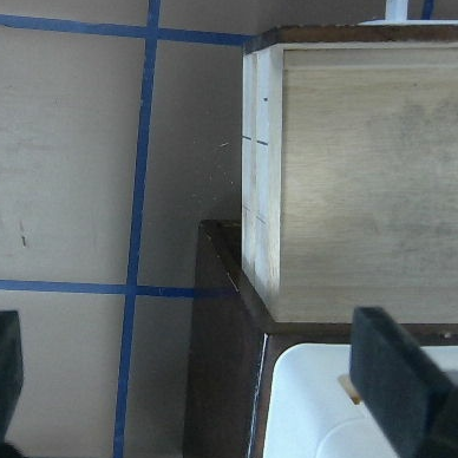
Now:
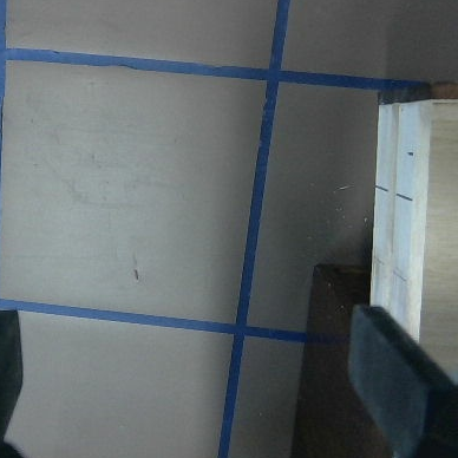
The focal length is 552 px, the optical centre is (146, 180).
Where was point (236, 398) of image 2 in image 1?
[131, 357]
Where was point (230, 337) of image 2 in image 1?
[122, 297]
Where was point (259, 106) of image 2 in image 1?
[138, 65]
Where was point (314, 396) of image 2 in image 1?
[201, 347]
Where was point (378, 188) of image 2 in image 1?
[244, 138]
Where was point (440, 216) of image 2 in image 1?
[302, 163]
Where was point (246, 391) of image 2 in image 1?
[140, 350]
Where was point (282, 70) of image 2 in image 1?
[160, 27]
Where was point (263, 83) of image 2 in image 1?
[141, 41]
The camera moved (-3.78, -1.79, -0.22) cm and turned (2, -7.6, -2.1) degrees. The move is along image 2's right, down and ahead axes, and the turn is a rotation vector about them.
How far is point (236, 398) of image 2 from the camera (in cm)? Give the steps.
Same point in image 1: (131, 357)
Lens distortion: small
Corrected for the turn = (131, 357) rotated by (-2, 7.6, 2.1) degrees = (198, 380)
Shift in x = 198 - 236 = -38 px
Pixels from centre = 198 - 146 = 52 px
Depth = (focal length · move right - pixels from centre · move ahead) / shift = (552 · (-3.78) - 52 · (-0.22)) / (-38) = (-2086.56 - (-11.44)) / (-38) = -2075.12 / (-38) = 54.6 cm
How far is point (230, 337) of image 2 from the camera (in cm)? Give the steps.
Same point in image 1: (122, 297)
Lens distortion: small
Corrected for the turn = (122, 297) rotated by (-2, 7.6, 2.1) degrees = (191, 318)
Shift in x = 191 - 230 = -39 px
Pixels from centre = 191 - 146 = 45 px
Depth = (focal length · move right - pixels from centre · move ahead) / shift = (552 · (-3.78) - 45 · (-0.22)) / (-39) = (-2086.56 - (-9.9)) / (-39) = -2076.66 / (-39) = 53.2 cm
